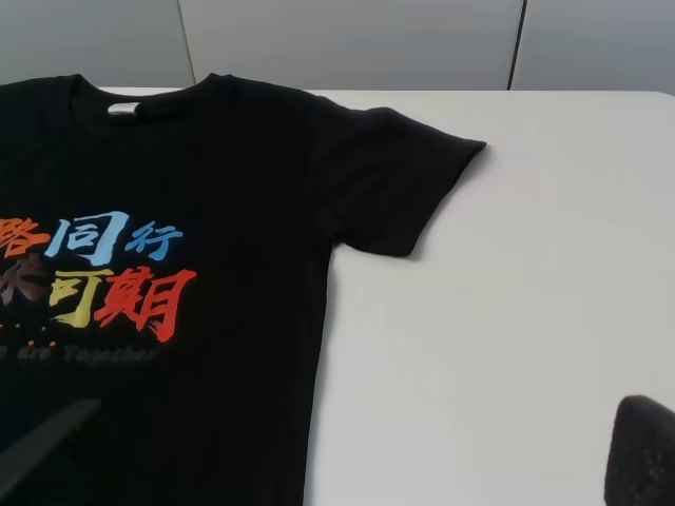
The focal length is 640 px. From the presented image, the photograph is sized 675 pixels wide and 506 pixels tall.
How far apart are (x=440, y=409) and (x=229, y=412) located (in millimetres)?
135

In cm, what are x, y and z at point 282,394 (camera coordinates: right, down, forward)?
(-3.8, 9.1, 42.0)

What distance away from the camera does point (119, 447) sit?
39.8cm

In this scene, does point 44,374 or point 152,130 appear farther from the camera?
point 152,130

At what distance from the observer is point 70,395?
42.5 centimetres

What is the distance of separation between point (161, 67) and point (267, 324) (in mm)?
416

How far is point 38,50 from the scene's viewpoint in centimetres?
73.2

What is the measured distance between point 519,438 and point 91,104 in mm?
510

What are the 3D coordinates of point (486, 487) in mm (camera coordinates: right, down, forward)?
(86, 136, 380)

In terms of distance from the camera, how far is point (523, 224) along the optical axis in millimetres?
536

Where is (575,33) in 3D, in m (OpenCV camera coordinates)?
(0.254, -0.241, 0.702)

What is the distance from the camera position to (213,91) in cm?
66.0

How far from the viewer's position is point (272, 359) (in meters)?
0.440

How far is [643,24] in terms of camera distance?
27.24 inches

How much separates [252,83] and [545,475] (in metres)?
0.474

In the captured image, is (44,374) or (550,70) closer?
(44,374)

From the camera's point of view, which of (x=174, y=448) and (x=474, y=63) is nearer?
(x=174, y=448)

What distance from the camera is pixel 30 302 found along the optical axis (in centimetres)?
47.7

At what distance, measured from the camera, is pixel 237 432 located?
1.311 ft

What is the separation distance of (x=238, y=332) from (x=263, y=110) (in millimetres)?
273

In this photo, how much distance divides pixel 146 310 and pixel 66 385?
0.073 metres
